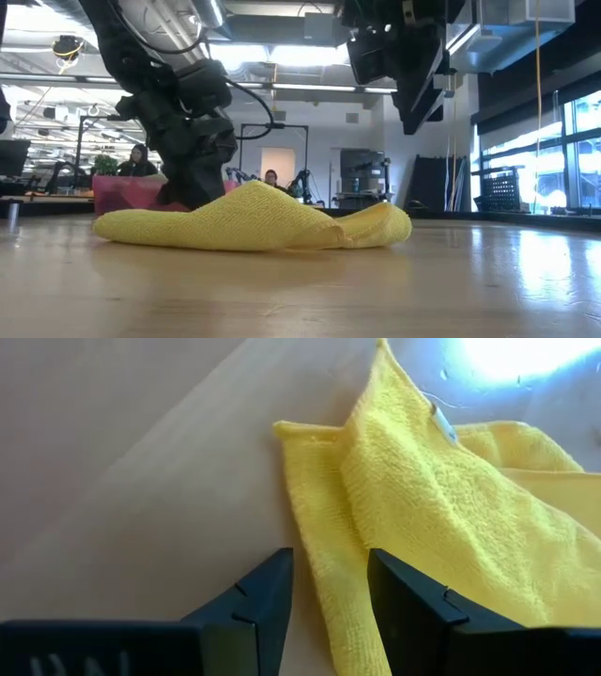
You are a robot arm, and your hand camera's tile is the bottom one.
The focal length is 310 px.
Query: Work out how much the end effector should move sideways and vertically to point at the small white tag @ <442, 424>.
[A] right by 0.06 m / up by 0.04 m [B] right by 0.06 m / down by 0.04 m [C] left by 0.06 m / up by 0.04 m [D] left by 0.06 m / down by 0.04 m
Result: [A] right by 0.06 m / up by 0.04 m
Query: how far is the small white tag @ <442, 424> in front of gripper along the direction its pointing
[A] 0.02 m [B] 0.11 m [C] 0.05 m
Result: [C] 0.05 m
